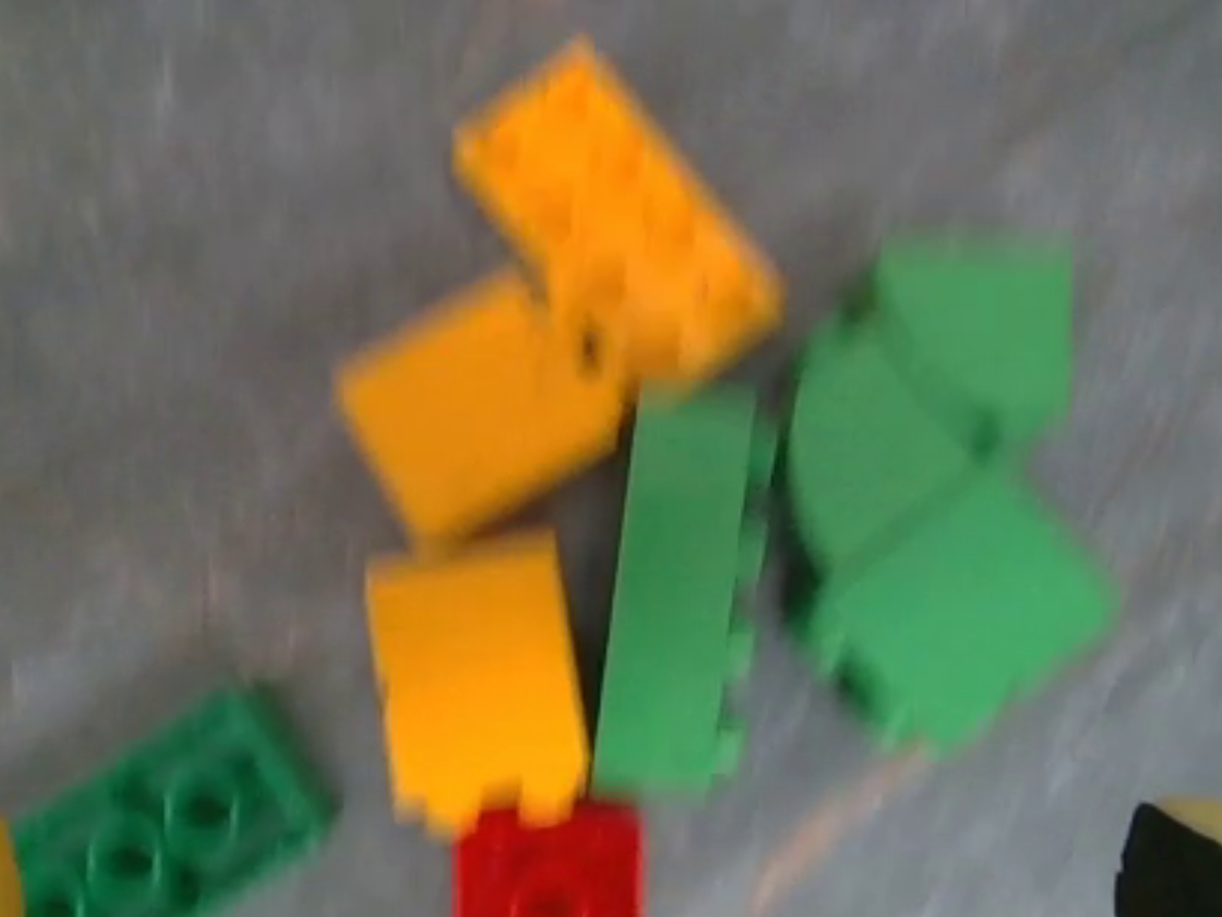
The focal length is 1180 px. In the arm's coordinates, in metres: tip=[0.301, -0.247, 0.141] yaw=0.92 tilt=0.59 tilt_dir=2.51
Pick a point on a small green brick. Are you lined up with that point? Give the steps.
Small green brick: pixel (210, 802)
Spot straight below the gripper: (562, 727)
Gap right in the image ~ -0.062 m
Gap up in the image ~ -0.014 m
Image right, in the arm's axes = (cos(yaw), sin(yaw)) = (cos(0.92), sin(0.92)) = (0.606, 0.796)
Image up, in the arm's axes = (-sin(yaw), cos(yaw)) = (-0.796, 0.606)
Move = gap right * image right + gap up * image up = -0.062 * (0.606, 0.796) + (-0.014) * (-0.796, 0.606) = (-0.026, -0.058) m
Goal = tip + move = (0.301, -0.247) + (-0.026, -0.058) = (0.275, -0.305) m
Length of the move = sqrt((-0.026)**2 + (-0.058)**2) = 0.064 m
Lined up (within 0.02 m)? 0.064 >= 0.02, so no
